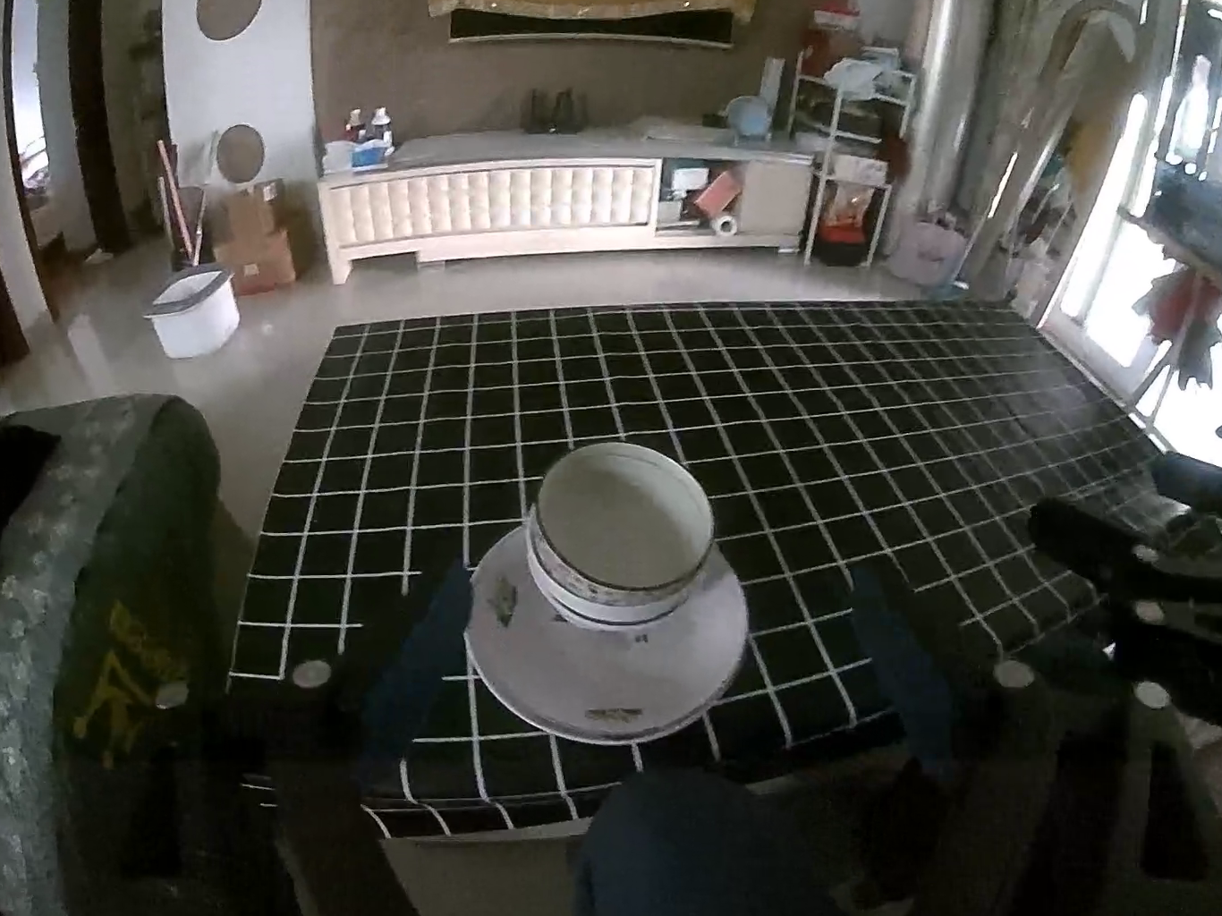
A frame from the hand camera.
### To hold on to the white bucket seen at column 195, row 311 for as long as possible while panning, which way should the camera go, left or right?
Left.

### To put the white bucket seen at column 195, row 311 at the image centre by sliding the object itself, should it move right or left?
Right.

